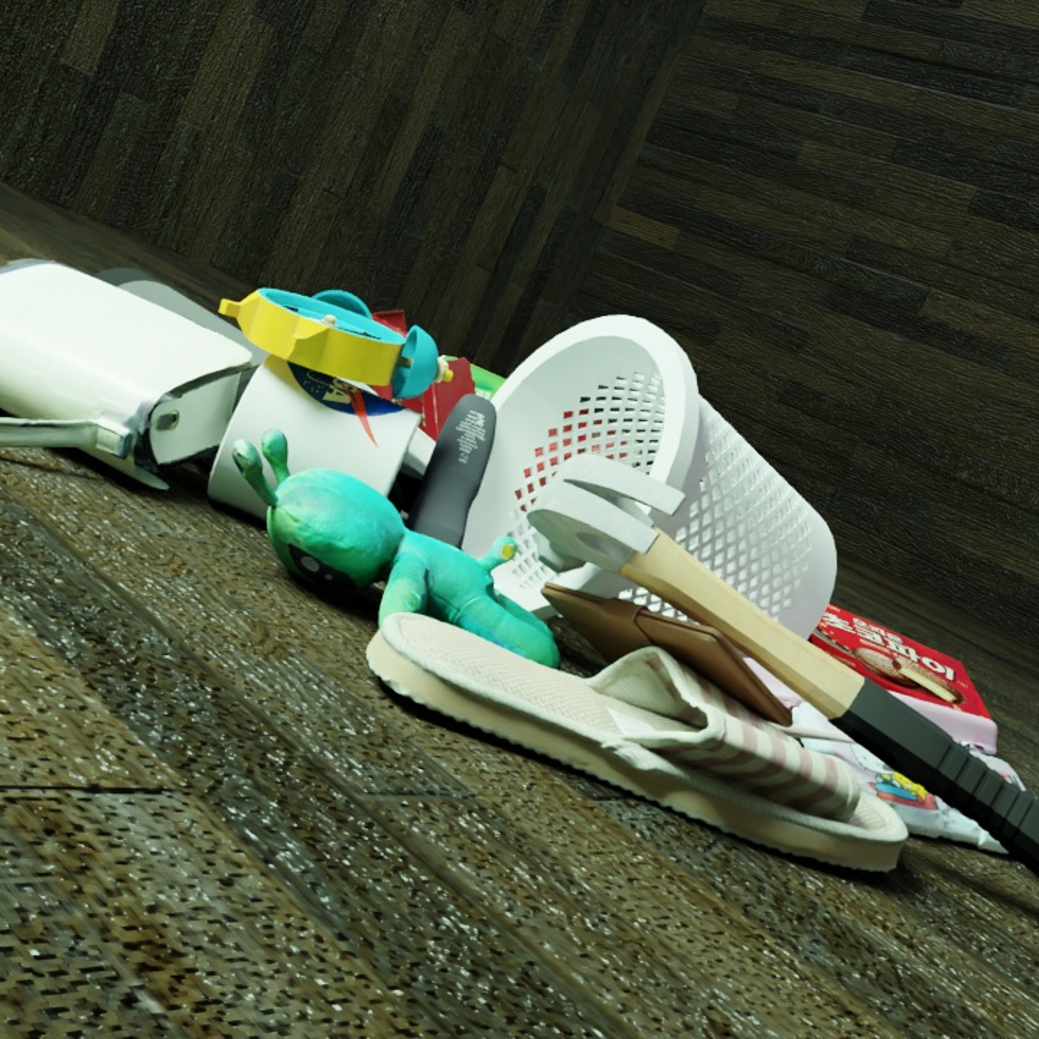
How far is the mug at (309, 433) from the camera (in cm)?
77.2
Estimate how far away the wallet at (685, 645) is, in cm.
66.6
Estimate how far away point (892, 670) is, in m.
1.019
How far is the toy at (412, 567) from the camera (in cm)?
67.4
